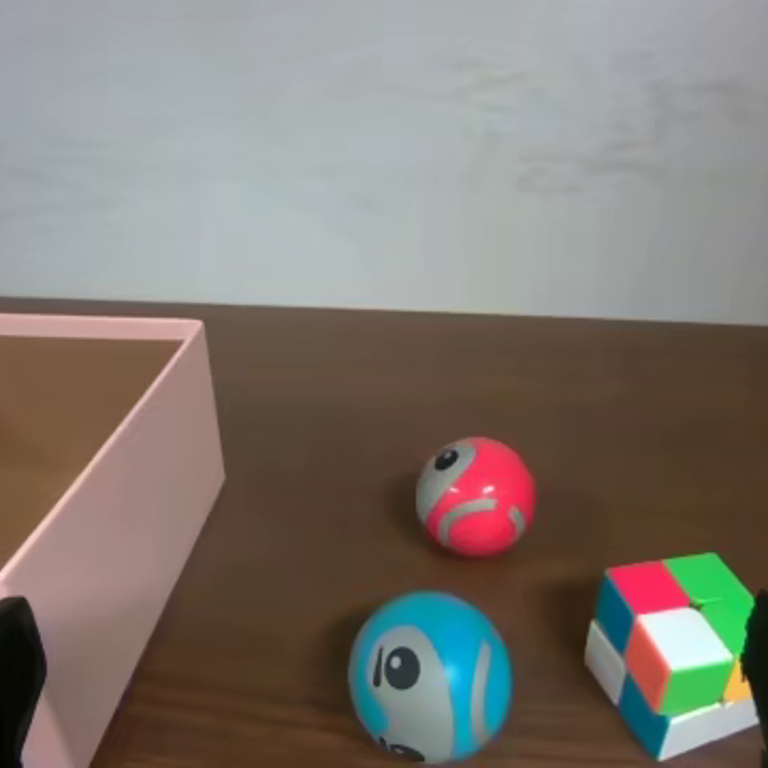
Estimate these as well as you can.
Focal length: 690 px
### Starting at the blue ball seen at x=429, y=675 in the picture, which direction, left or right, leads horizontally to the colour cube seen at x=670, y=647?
Right.

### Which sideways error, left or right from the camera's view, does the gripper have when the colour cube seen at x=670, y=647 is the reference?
Left.

